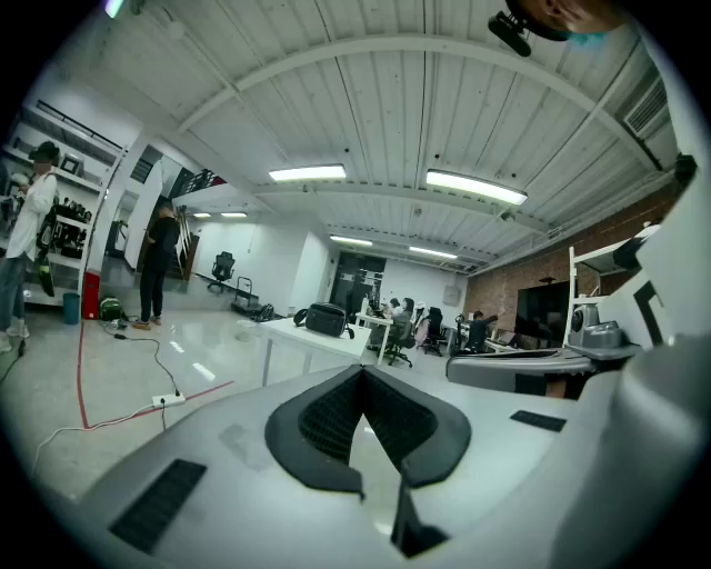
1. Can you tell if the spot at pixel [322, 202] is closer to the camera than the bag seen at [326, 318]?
No.
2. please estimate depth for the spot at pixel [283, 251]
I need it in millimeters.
4225 mm.
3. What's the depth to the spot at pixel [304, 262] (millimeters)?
4320 mm.
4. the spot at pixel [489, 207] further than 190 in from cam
No.
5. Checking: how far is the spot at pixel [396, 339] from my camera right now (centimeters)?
281.5 cm.
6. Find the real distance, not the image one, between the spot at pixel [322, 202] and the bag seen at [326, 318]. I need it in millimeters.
3352 mm.
